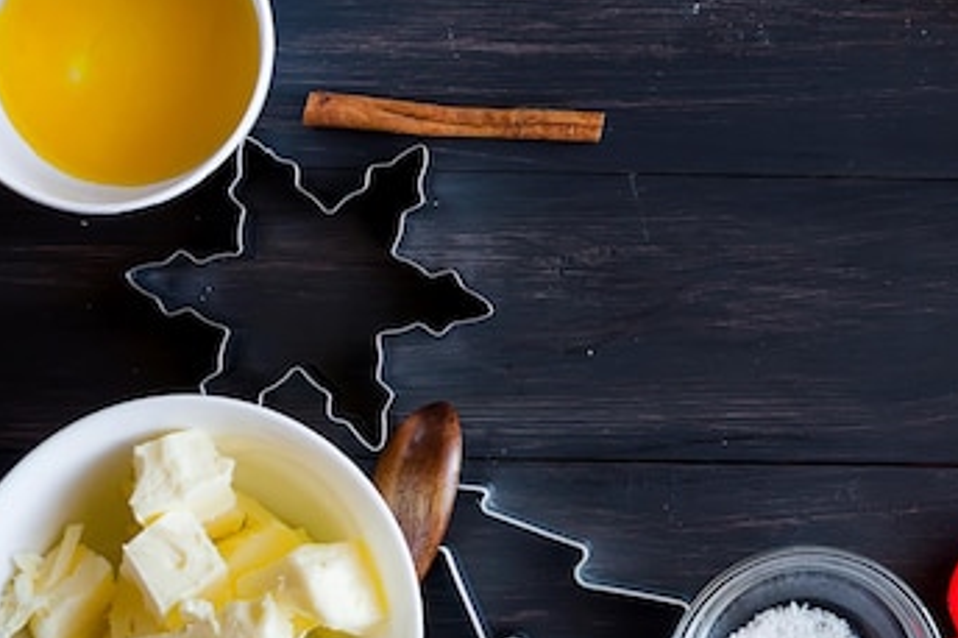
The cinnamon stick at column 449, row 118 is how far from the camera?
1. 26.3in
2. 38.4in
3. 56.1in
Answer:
1
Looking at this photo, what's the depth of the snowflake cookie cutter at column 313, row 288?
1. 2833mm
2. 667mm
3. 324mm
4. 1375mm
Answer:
2
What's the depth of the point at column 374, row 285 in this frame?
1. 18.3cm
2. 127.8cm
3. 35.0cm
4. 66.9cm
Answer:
4
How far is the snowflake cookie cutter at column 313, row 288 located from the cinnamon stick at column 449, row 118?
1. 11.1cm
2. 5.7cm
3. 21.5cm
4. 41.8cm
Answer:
2
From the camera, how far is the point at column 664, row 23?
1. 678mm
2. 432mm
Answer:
1
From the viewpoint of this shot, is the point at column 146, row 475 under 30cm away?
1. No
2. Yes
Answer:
1
